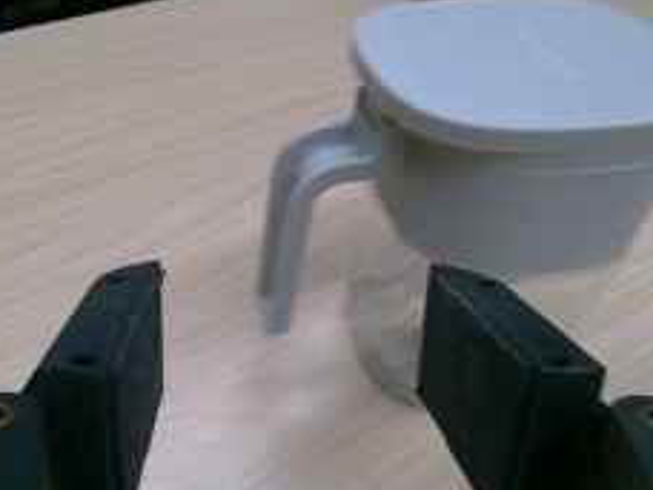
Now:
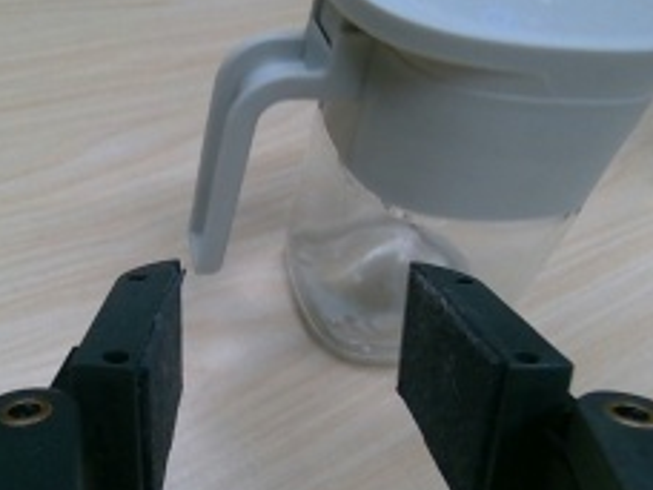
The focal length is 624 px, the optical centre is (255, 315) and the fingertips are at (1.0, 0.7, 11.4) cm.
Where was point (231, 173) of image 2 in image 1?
[295, 246]
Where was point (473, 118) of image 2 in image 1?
[511, 192]
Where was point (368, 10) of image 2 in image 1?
[403, 108]
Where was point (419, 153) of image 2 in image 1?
[466, 220]
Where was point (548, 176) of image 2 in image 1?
[589, 232]
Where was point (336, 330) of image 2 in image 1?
[398, 375]
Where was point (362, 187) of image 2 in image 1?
[414, 251]
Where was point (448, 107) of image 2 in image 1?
[486, 184]
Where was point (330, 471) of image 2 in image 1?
out of view
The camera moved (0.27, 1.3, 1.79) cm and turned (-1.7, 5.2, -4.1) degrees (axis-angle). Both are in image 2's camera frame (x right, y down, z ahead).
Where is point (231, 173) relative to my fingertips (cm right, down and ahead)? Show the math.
Same point in image 1: (295, 246)
Lens distortion: small
Corrected for the turn = (295, 246) rotated by (1.7, -5.2, 4.1) degrees = (244, 228)
Shift in y = 228 - 173 = 55 px
Pixels from centre = 228 - 315 = -87 px
Depth = (focal length · move down - pixels from centre · move ahead) / shift = (624 · 1.3 - (-87) · 1.79) / 55 = (811.2 - (-155.73)) / 55 = 966.93 / 55 = 17.6 cm
Right of the camera = (x - centre x) · depth / focal length = (231 - 255) · 17.6 / 624 = -0.7 cm
Down from the camera = (y - centre y) · depth / focal length = (173 - 315) · 17.6 / 624 = -4.0 cm
Offset = (right, down, depth) - fingertips = (-0.7, -4.0, 17.6) - (1.0, 0.7, 11.4) = (-1.7, -4.7, 6.2) cm
Between the fingers? no
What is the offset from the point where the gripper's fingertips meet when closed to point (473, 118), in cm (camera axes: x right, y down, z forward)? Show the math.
Same point in image 1: (511, 192)
Lens distortion: small
Corrected for the turn = (511, 192) rotated by (1.7, -5.2, 4.1) degrees = (457, 193)
Shift in y = 193 - 118 = 75 px
Pixels from centre = 193 - 315 = -122 px
Depth = (focal length · move down - pixels from centre · move ahead) / shift = (624 · 1.3 - (-122) · 1.79) / 75 = (811.2 - (-218.38)) / 75 = 1029.58 / 75 = 13.7 cm
Right of the camera = (x - centre x) · depth / focal length = (473 - 255) · 13.7 / 624 = 4.8 cm
Down from the camera = (y - centre y) · depth / focal length = (118 - 315) · 13.7 / 624 = -4.3 cm
Offset = (right, down, depth) - fingertips = (4.8, -4.3, 13.7) - (1.0, 0.7, 11.4) = (3.8, -5.0, 2.3) cm
Between the fingers? no
